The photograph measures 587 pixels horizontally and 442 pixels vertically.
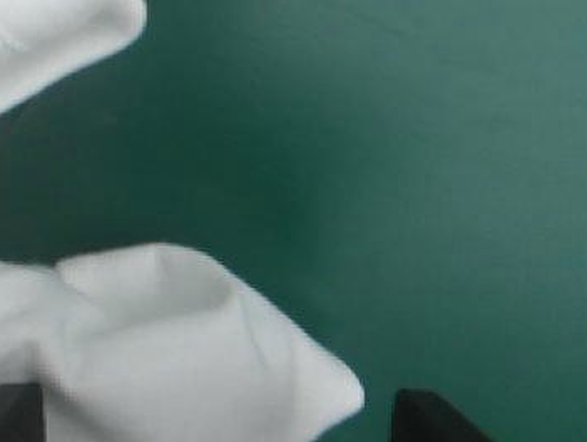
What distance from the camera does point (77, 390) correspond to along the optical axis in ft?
0.402

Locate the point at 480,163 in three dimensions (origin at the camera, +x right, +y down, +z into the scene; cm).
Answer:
(3.5, -1.1, 16.2)

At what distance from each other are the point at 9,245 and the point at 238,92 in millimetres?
52

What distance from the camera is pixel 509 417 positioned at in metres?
0.182

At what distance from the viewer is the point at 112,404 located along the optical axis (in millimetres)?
124

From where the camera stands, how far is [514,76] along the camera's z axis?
0.158 meters

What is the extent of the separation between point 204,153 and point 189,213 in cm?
1.2

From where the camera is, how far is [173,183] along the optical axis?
15.4 cm

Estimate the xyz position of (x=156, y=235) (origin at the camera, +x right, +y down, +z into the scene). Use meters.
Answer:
(-0.026, 0.003, 0.156)

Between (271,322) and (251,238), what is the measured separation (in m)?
0.022

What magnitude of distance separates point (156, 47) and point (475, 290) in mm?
80

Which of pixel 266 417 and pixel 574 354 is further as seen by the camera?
pixel 574 354

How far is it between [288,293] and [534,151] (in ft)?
0.177

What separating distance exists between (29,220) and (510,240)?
0.094m

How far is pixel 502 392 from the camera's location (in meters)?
0.180

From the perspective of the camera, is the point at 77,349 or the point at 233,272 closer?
the point at 77,349

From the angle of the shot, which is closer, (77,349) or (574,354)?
(77,349)

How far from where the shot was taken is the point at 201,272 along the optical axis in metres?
0.143

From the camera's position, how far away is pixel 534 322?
0.175 metres

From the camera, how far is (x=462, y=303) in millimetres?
171

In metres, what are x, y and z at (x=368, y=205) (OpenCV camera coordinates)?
(0.014, -0.003, 0.161)
